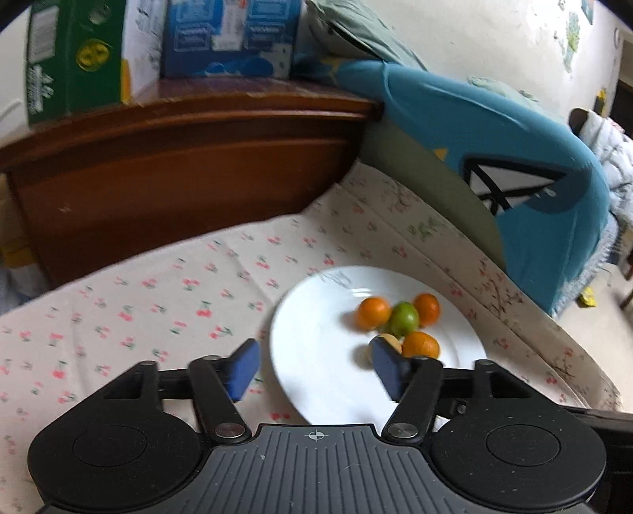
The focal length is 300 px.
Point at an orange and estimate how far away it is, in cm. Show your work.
Pixel: (427, 306)
Edges: (423, 293), (432, 324)
Span in the image = sqrt((432 - 423)**2 + (324 - 293)**2) = 32 px
True span ~ 3.1 cm
Distance = focal length * true span / span in the image = 300 * 3.1 / 32 = 29.1 cm
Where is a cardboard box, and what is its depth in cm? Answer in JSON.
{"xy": [247, 38], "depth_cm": 37.6}
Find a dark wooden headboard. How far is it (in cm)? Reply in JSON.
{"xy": [108, 186], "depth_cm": 25.3}
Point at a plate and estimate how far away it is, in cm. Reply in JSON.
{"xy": [321, 366], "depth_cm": 23.4}
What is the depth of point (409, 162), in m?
0.331
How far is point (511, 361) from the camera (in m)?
0.260
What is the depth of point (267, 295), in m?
0.288
